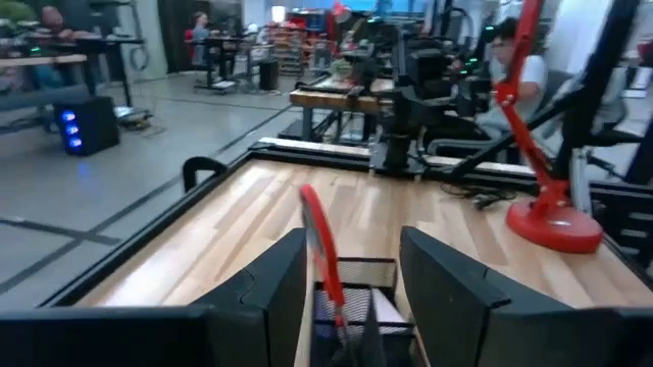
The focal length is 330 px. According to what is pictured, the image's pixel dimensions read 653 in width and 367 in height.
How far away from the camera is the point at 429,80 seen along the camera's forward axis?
57.1 cm

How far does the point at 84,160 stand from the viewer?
2.98m

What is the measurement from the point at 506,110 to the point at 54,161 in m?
3.64

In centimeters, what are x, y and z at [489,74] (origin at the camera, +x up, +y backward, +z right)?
(17.4, -51.2, 25.1)

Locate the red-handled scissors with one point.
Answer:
[319,241]

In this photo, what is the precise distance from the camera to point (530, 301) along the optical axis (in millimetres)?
61

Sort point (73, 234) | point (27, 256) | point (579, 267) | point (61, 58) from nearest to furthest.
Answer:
point (579, 267) < point (27, 256) < point (73, 234) < point (61, 58)

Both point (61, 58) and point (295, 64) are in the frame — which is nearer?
point (61, 58)

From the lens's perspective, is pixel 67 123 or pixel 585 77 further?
pixel 67 123

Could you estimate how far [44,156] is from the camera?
3.03 meters

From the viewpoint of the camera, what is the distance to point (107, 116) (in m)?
3.19

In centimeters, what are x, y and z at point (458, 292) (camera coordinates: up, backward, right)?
(-2.2, -6.9, 2.7)

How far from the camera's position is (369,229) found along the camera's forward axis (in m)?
0.57

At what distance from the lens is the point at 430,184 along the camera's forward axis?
0.76 m

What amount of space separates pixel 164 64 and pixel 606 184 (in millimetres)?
5941

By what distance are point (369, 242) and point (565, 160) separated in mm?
490

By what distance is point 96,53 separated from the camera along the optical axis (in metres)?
3.45

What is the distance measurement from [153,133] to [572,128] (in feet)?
13.19
